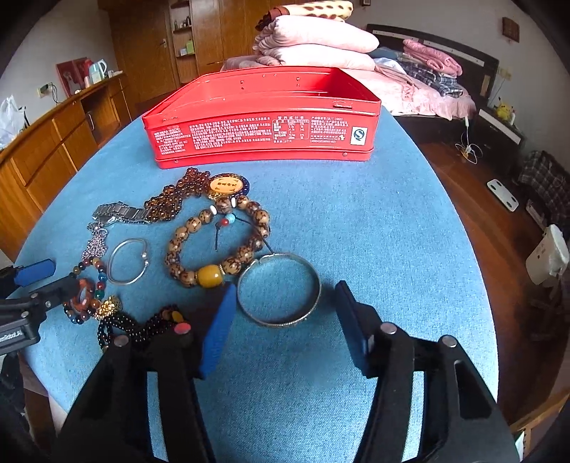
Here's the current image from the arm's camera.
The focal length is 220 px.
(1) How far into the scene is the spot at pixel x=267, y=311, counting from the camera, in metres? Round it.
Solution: Estimated at 0.12 m.
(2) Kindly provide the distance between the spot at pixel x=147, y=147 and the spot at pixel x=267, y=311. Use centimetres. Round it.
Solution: Estimated: 30 cm.
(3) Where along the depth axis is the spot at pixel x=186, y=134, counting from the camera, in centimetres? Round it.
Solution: It's 19 cm away.
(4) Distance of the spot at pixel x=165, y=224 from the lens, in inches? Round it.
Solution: The spot at pixel x=165, y=224 sits about 6 in away.
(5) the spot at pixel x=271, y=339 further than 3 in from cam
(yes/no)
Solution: yes
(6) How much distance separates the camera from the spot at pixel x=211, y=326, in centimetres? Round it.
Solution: 7 cm, roughly.
